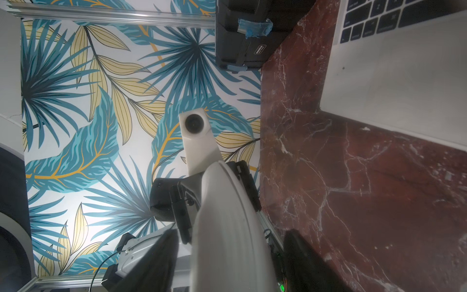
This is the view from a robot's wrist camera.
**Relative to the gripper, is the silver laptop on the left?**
no

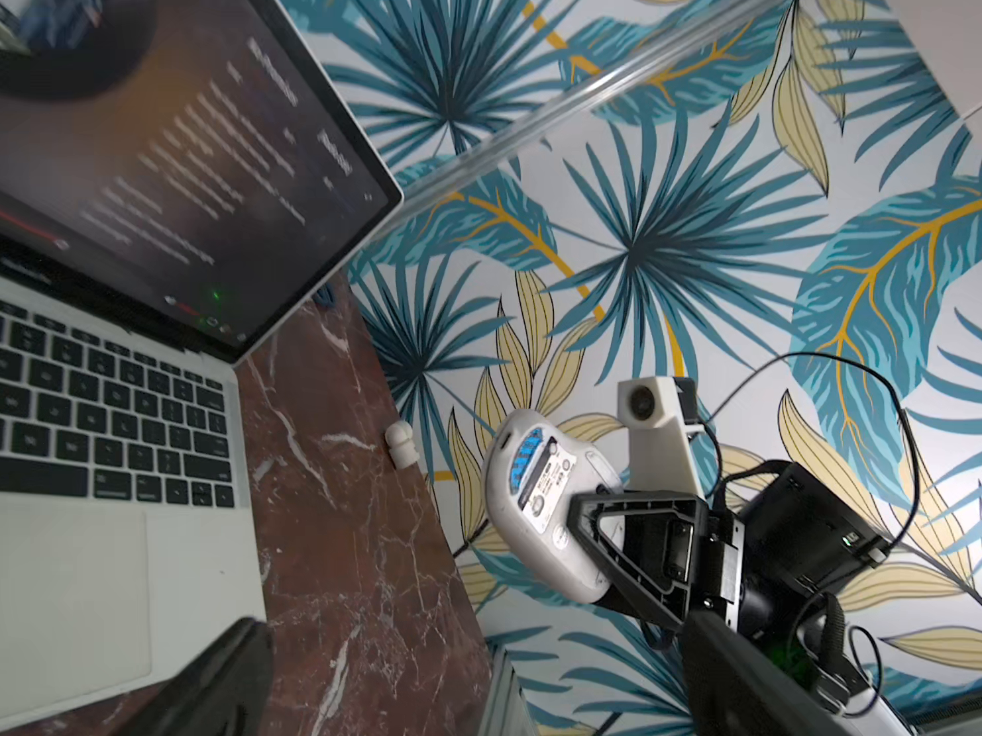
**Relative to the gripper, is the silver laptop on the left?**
yes

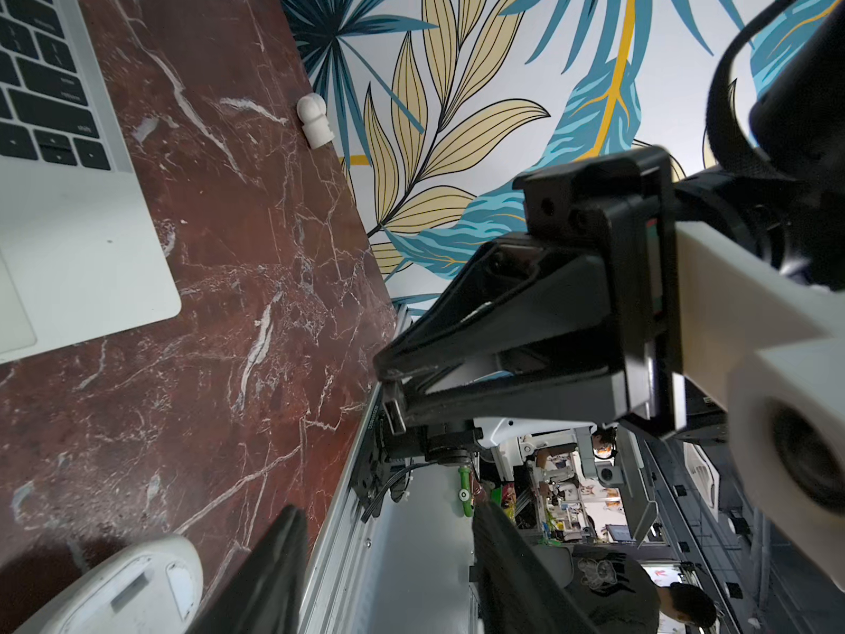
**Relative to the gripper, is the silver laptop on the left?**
yes

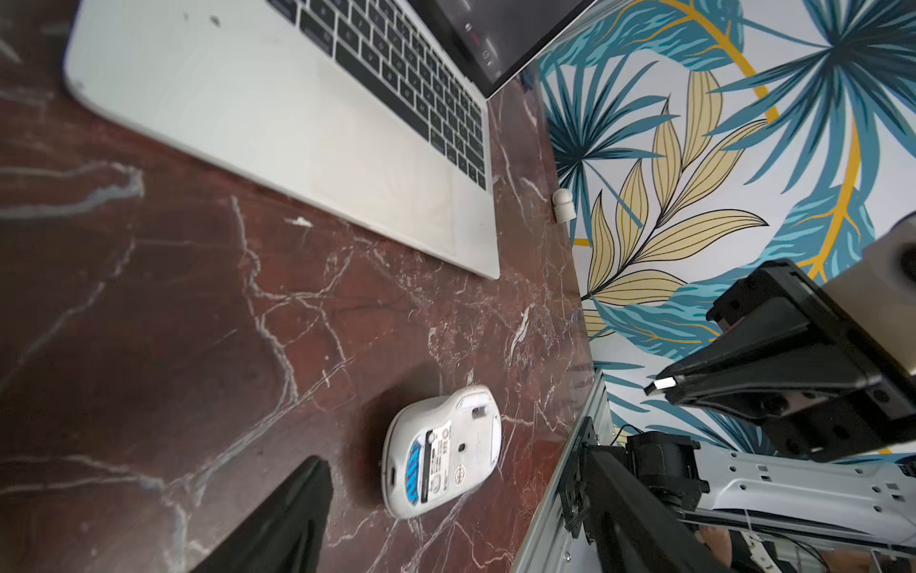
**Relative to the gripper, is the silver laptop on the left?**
yes

